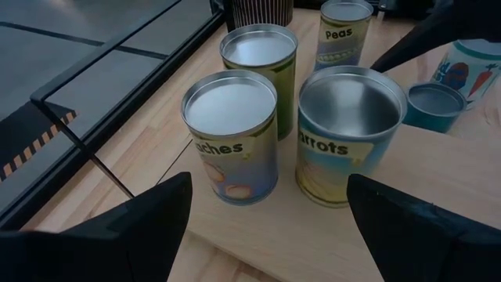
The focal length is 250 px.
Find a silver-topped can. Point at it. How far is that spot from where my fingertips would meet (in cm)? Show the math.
Where the fingertips would meet: at (276, 188), depth ~ 11.0 cm
Silver-topped can: at (228, 105), depth ~ 17.7 cm
Forward = object depth - fingertip depth = 17.7 - 11.0 = 6.7 cm
Right of the fingertips ~ -2.7 cm
Down from the fingertips ~ -4.6 cm
Distance = sqrt(forward**2 + right**2 + down**2) = sqrt(6.7**2 + (-2.7)**2 + (-4.6)**2) = 8.6 cm
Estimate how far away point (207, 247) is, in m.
0.257
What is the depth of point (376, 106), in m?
0.162
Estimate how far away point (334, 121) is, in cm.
16.0
